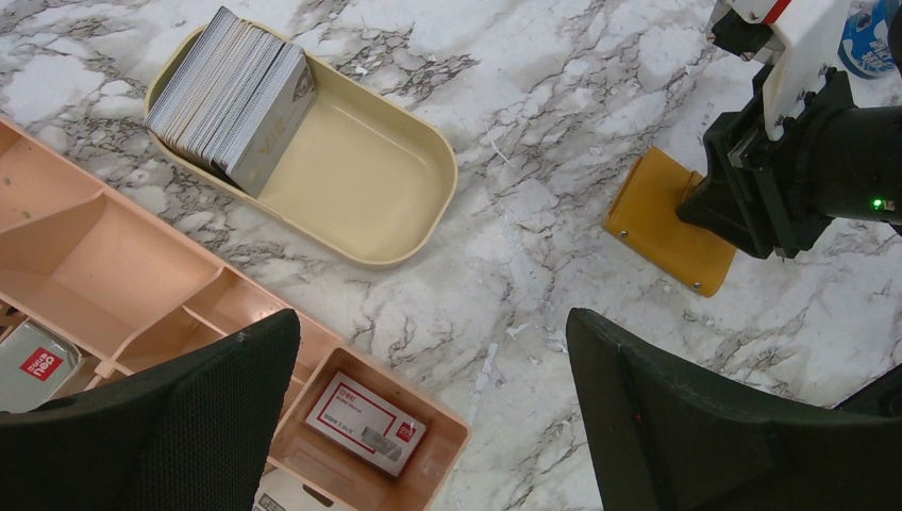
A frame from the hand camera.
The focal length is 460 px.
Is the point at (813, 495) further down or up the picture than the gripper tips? down
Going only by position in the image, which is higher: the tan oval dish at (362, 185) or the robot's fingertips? the tan oval dish at (362, 185)
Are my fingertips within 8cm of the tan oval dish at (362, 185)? no
